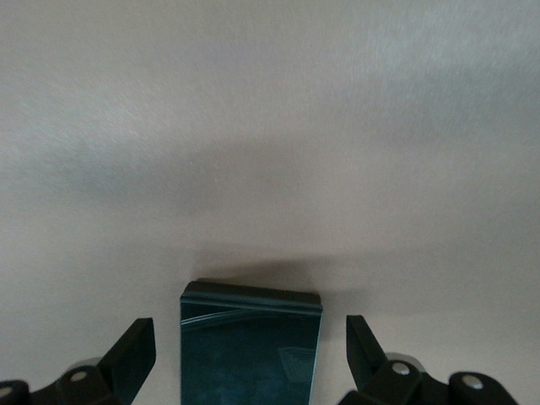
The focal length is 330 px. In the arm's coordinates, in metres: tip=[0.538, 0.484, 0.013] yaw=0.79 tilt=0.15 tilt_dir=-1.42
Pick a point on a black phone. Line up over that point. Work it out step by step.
Black phone: at (251, 350)
Where the gripper would land: (250, 322)
Error right in the image ~ 0.001 m
Error up in the image ~ -0.011 m
Image right, in the arm's axes = (cos(yaw), sin(yaw)) = (cos(0.79), sin(0.79)) = (0.704, 0.710)
Image up, in the arm's axes = (-sin(yaw), cos(yaw)) = (-0.710, 0.704)
Move = error right * image right + error up * image up = 0.001 * (0.704, 0.710) + (-0.011) * (-0.710, 0.704) = (0.009, -0.007) m
Target = tip + move = (0.538, 0.484) + (0.009, -0.007) = (0.547, 0.477) m
Distance to move = sqrt(0.009**2 + (-0.007)**2) = 0.011 m
Lined up before moving (within 0.02 m)? 0.011 < 0.02, so yes
